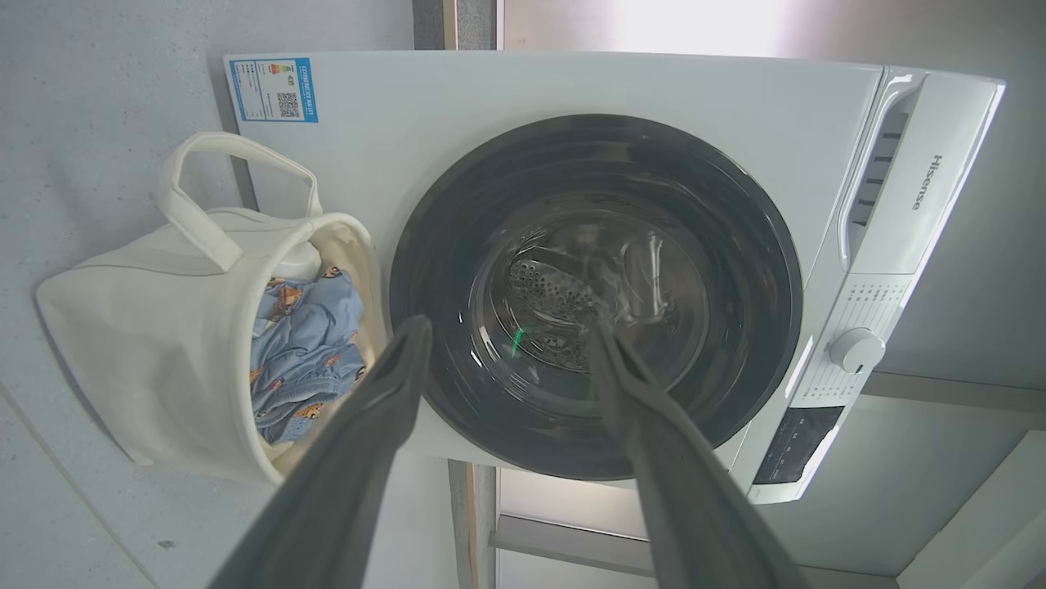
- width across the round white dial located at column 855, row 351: 5.3 cm.
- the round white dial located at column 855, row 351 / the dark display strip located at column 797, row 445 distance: 17.9 cm.
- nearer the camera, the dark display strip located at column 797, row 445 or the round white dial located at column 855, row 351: The round white dial.
